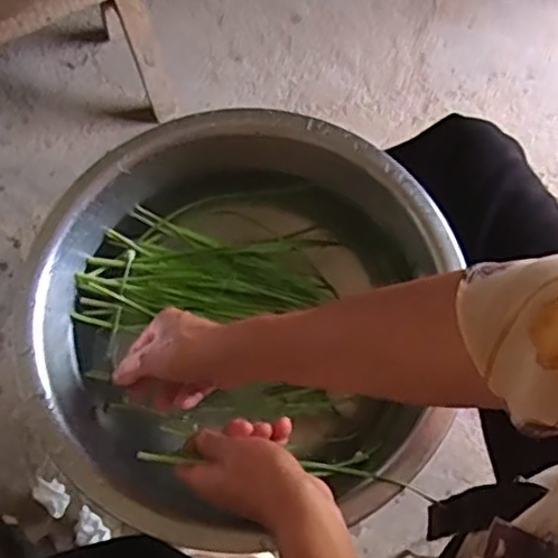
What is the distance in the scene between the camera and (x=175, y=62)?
1356 mm

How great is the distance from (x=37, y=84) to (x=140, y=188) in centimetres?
76.4

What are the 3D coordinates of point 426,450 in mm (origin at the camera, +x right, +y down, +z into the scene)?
(118, 138, 564)

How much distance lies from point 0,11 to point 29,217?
1.201 feet

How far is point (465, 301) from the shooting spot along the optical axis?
1.331 feet

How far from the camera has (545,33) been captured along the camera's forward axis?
1.40 meters

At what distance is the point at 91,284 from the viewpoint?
0.65 meters

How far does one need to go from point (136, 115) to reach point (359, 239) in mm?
725

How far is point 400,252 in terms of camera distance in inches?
25.96

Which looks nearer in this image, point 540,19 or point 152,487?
point 152,487

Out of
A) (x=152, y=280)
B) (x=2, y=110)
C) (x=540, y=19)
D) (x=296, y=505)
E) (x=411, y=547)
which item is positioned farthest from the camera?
(x=540, y=19)

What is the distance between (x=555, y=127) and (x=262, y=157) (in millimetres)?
886

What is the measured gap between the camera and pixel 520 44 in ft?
4.67

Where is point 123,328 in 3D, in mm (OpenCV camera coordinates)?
(-145, 46, 647)

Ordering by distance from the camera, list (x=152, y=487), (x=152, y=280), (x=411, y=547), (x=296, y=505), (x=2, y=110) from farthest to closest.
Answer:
1. (x=2, y=110)
2. (x=411, y=547)
3. (x=152, y=280)
4. (x=152, y=487)
5. (x=296, y=505)

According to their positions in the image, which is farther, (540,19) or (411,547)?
(540,19)

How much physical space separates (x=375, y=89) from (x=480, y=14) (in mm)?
281

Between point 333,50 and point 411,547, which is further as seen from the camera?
point 333,50

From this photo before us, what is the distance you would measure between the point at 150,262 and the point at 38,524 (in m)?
0.56

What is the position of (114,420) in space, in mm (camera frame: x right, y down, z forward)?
(-149, 128, 630)

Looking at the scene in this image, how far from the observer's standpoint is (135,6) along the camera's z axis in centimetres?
105.8

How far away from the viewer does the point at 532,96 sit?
4.465ft

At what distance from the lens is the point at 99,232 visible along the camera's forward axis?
676 millimetres
